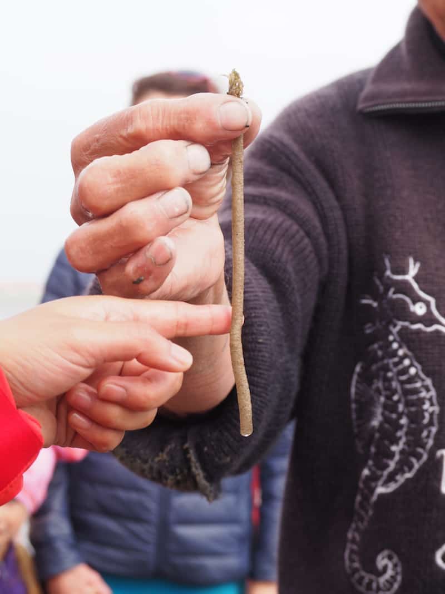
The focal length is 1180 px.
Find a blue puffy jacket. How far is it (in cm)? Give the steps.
Location: (154, 513)
Edge pixels: (60, 465), (276, 572)
Apparent size = √((276 - 60)² + (572 - 465)²) = 241 px
Real size ≈ 48.9 cm
Depth = focal length · real size / apparent size = 1180 · 48.9 / 241 = 239.4 cm
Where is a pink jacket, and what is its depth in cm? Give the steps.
Location: (44, 475)
Edge pixels: (21, 502), (67, 447)
Apparent size = √((67 - 21)² + (502 - 447)²) = 72 px
Real size ≈ 14.1 cm
Depth = focal length · real size / apparent size = 1180 · 14.1 / 72 = 231.1 cm
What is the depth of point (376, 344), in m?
1.684
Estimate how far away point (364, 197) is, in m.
1.720
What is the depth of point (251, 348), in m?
1.561
